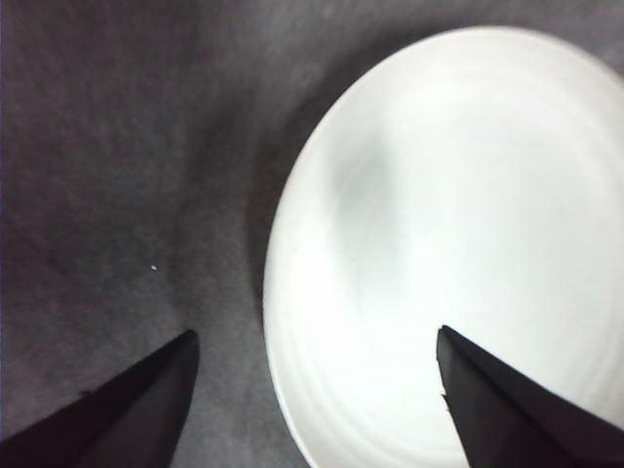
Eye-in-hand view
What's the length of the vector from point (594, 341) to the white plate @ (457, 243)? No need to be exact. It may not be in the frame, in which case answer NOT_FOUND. Around 4 inches.
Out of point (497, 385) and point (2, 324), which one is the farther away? Point (2, 324).
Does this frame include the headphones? No.
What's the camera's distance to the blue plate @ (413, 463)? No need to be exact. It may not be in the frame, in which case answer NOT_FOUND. NOT_FOUND
